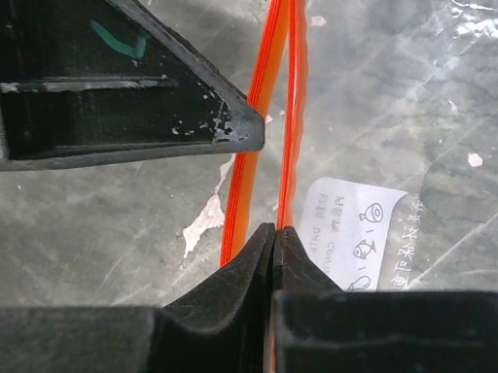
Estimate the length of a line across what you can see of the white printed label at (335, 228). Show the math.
Actual size ≈ 4.8 cm
Opposite edges: (300, 217), (386, 244)
Size in the image = √((386 − 300)² + (244 − 217)²) = 90 px
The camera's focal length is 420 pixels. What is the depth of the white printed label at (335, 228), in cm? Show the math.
Depth = focal length × actual size / size in the image = 420 × 4.8 / 90 = 22.4 cm
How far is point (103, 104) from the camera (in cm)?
13.3
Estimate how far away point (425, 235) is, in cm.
21.9
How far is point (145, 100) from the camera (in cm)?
13.6
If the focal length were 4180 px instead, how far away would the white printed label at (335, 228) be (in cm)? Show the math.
Depth = focal length × actual size / size in the image = 4180 × 4.8 / 90 = 222.9 cm
